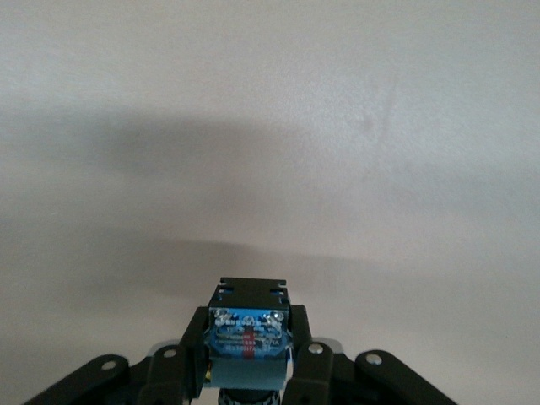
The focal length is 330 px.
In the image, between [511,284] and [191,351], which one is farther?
[511,284]

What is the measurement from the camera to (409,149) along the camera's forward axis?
20.4 centimetres

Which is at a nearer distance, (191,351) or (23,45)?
(191,351)

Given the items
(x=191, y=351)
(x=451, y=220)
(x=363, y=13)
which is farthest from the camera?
(x=451, y=220)

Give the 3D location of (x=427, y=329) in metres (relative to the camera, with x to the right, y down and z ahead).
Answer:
(0.111, 0.090, 0.232)

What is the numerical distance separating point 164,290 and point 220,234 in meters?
0.06

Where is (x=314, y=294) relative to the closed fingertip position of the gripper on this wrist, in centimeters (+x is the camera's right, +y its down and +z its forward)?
(4.0, 0.3, 6.3)

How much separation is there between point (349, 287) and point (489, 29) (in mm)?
179

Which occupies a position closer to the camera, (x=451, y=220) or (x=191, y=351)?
(x=191, y=351)

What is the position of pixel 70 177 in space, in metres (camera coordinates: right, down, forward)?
(-0.131, -0.017, 0.211)

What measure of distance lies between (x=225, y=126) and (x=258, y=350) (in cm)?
13.0

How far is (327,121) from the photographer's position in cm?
20.1

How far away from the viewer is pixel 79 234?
21.9cm

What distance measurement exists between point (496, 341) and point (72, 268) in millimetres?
306

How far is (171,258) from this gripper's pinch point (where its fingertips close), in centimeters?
8.5

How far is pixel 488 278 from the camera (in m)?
0.22

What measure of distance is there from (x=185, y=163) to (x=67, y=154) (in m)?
0.08

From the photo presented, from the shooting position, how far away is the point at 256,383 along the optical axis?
0.14 m

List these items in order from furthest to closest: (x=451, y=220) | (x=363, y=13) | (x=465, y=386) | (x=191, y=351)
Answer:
(x=465, y=386)
(x=451, y=220)
(x=363, y=13)
(x=191, y=351)

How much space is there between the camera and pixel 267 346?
5.29 inches

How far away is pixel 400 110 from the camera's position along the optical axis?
19.9cm

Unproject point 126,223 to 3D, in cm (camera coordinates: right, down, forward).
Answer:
(-9.7, 1.3, 21.7)

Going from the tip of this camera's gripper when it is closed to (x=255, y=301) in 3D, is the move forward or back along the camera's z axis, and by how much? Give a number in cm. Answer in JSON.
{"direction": "back", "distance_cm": 2.2}

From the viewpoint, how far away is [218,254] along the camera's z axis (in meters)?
0.22

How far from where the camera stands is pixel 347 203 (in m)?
0.21

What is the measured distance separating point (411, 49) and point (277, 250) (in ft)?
0.49

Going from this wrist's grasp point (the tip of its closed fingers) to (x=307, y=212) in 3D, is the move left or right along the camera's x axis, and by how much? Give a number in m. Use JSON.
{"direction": "right", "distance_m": 0.034}
